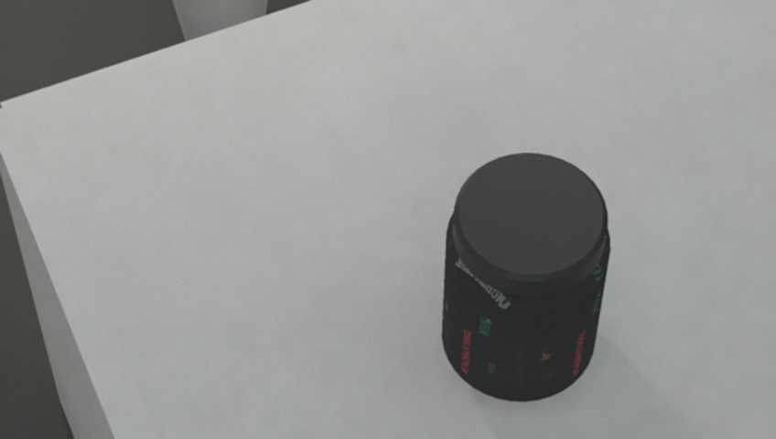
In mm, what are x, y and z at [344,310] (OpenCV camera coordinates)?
(-18, 38, 918)

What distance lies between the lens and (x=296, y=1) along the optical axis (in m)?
1.352

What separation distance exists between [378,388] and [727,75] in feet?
0.739

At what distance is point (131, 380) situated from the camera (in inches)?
35.38

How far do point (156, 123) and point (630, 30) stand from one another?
22.1 centimetres

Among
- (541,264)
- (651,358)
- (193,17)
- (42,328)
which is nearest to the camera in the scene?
(541,264)

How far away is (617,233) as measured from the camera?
93.9 cm

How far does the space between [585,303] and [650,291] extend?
9.3cm

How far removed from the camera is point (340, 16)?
3.292 ft

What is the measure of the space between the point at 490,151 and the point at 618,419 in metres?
0.142

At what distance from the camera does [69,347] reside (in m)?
0.967

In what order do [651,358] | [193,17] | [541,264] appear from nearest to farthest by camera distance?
[541,264] → [651,358] → [193,17]

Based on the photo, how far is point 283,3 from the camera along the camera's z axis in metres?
1.351

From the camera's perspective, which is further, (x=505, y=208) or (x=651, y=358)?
(x=651, y=358)

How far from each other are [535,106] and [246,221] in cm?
14.1

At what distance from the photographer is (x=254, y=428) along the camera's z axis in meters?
0.887

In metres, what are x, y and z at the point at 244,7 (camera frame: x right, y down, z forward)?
(-0.084, -0.124, 1.275)

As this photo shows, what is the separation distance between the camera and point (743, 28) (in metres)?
1.000

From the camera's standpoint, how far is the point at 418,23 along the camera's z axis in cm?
100.1

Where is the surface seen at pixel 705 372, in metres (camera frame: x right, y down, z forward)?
(0.132, 0.063, 0.902)

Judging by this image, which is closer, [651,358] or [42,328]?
[651,358]

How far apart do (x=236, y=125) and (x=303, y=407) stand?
0.145 m
